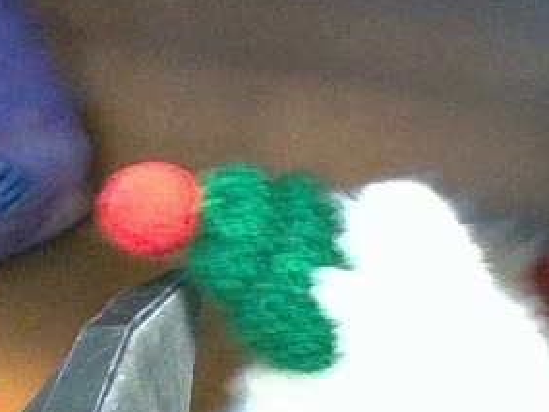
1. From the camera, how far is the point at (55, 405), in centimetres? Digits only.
7.7
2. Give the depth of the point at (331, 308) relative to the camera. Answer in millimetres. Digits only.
117
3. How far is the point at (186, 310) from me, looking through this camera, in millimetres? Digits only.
112
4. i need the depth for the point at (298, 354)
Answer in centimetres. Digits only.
11.6
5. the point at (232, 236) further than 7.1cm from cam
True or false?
true
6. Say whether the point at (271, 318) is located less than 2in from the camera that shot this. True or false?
false
